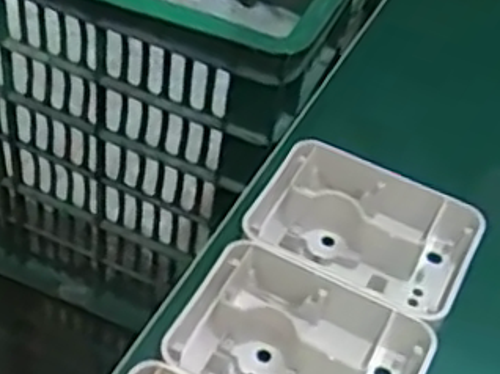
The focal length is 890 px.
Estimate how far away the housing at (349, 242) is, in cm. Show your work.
Endpoints: (267, 184), (467, 271)
Actual size ≈ 13.4 cm
Size in the image = √((467 - 267)² + (271 - 184)²) = 218 px
Distance from the camera = focal length · actual size / size in the image = 890 · 13.4 / 218 = 54.7 cm
